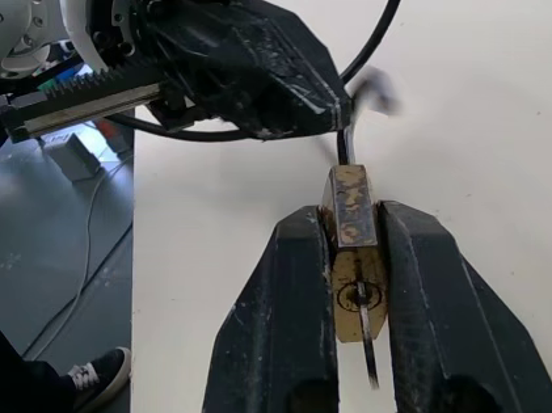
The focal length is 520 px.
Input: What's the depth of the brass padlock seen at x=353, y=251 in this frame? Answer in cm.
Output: 8.6 centimetres
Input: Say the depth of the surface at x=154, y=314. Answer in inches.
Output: 10.3 inches
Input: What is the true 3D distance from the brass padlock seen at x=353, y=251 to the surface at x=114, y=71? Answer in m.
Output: 0.105 metres
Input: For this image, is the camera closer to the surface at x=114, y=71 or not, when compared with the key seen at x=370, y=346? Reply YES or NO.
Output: NO
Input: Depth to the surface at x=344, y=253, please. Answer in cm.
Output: 8.6 centimetres
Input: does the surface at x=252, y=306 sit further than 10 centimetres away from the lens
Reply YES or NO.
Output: NO
